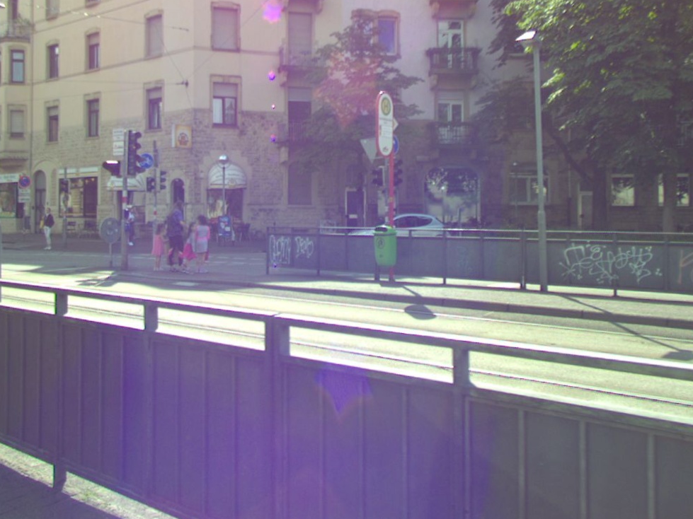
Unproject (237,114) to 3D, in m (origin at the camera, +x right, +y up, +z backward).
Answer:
(-5.04, 6.49, -31.85)

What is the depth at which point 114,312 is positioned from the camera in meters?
9.97

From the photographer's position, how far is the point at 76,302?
1119cm

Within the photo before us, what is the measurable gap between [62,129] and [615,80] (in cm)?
2801

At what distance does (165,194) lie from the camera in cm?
3212

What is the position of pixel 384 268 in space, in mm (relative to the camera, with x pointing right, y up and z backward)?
(679, -158, -13715)

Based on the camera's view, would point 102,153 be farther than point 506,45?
Yes

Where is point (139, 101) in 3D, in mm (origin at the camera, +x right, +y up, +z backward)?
(-10040, 7441, -32982)

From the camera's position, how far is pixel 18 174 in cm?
3939

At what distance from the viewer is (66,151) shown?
36630mm

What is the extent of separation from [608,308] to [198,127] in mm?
24280

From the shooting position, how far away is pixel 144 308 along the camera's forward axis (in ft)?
34.1

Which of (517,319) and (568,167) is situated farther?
(568,167)

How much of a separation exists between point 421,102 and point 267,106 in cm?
761

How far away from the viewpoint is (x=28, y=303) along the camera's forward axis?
36.1 ft

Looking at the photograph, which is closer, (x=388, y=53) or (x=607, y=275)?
(x=607, y=275)

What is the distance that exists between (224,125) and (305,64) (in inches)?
194

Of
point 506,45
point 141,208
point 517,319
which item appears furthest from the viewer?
point 141,208

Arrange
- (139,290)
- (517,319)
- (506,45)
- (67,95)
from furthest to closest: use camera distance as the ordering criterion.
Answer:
(67,95)
(506,45)
(139,290)
(517,319)

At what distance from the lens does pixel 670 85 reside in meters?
18.6

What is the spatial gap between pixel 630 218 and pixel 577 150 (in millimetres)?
6239

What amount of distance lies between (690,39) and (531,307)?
12775 mm

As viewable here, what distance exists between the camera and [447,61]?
39885mm
